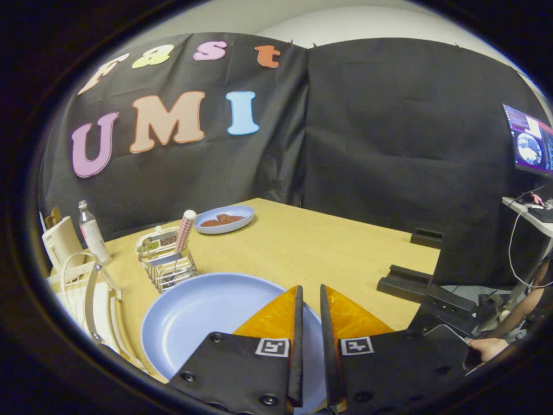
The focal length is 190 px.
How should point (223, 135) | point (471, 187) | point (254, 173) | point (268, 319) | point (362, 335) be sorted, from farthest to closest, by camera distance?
point (254, 173)
point (223, 135)
point (471, 187)
point (268, 319)
point (362, 335)

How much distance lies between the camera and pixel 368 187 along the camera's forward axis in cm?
81.6

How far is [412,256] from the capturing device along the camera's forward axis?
0.902 feet

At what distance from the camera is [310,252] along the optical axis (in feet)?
1.203

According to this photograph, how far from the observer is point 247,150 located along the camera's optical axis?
36.86 inches

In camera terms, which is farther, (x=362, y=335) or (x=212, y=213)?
(x=212, y=213)

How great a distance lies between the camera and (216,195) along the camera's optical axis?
905 millimetres

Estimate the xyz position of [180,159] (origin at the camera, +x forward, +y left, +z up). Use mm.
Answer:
(760, 452, 251)

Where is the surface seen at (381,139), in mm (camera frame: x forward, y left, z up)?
(710, -461, 369)

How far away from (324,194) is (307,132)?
445 millimetres

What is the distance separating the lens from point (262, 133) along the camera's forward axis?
3.115ft

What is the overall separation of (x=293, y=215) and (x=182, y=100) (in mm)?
814

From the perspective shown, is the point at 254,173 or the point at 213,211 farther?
the point at 254,173

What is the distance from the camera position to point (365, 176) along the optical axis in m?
0.819

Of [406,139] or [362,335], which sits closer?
[362,335]

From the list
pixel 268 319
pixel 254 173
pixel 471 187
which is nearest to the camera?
pixel 268 319

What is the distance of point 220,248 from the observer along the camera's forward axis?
0.438 m

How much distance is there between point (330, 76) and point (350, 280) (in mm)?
1169

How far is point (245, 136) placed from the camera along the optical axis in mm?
913

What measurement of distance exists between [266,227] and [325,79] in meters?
1.034

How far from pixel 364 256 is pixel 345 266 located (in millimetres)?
48

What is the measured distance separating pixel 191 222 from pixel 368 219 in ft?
2.783

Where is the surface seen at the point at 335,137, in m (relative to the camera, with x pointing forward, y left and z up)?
(0.901, -0.296, 0.431)
